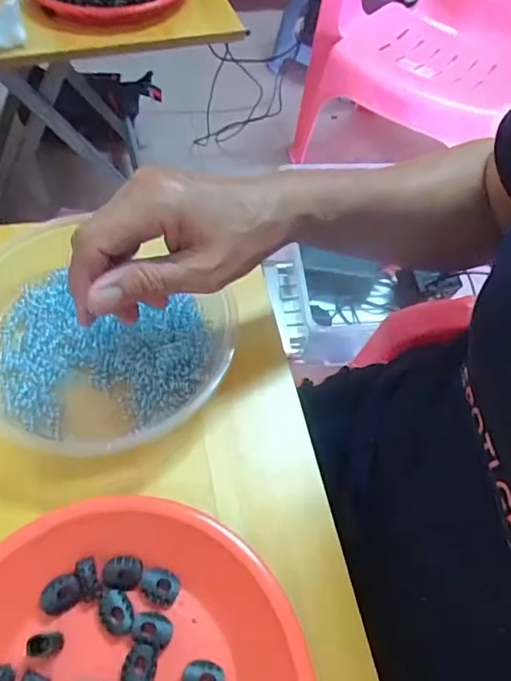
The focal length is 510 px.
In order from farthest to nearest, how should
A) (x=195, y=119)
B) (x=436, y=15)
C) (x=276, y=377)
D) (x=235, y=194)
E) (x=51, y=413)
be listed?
(x=195, y=119)
(x=436, y=15)
(x=276, y=377)
(x=51, y=413)
(x=235, y=194)

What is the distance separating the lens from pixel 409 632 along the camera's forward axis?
36.3cm

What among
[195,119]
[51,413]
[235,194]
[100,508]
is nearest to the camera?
[235,194]

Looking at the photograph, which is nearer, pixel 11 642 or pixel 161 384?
pixel 11 642

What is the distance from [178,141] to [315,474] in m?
1.14

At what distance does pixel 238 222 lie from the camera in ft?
0.86

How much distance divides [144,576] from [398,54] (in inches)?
43.36

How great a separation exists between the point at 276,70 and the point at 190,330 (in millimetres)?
1259

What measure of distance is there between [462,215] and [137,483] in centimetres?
28.5

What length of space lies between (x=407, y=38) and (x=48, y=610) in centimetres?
119.8

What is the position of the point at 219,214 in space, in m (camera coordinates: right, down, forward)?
(-0.018, -0.065, 0.256)

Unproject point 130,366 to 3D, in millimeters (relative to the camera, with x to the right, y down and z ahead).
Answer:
(-89, 18, 358)

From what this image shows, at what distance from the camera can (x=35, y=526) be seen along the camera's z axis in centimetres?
28.7

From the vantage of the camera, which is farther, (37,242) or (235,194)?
(37,242)

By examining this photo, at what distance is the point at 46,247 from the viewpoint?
0.39 m

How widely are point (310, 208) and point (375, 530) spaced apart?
0.24 m

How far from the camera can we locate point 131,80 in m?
1.15

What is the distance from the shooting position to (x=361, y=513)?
401mm

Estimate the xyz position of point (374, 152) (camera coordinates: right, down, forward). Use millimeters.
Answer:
(376, -600, 1602)

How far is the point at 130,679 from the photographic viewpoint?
27.5cm

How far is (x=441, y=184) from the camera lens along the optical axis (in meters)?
0.35

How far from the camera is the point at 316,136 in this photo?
1408 mm
